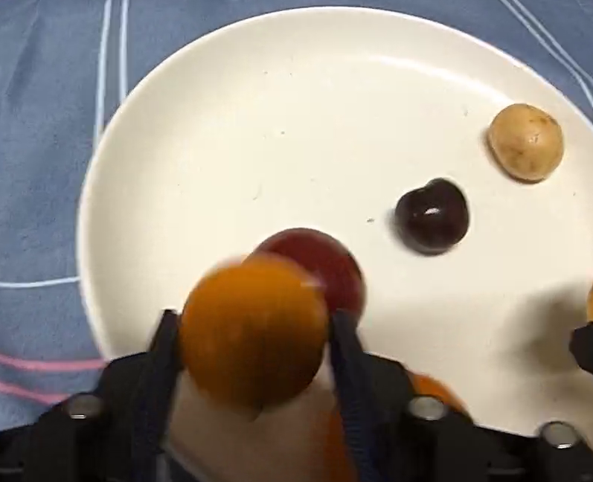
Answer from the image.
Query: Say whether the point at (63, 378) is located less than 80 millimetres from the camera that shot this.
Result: nope
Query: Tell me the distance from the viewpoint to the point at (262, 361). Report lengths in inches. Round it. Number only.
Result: 4
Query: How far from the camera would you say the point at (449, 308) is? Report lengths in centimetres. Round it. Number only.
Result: 18
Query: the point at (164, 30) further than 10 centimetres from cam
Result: yep
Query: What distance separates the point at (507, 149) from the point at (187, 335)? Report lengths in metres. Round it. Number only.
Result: 0.18
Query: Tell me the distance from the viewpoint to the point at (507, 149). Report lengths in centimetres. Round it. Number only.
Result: 21
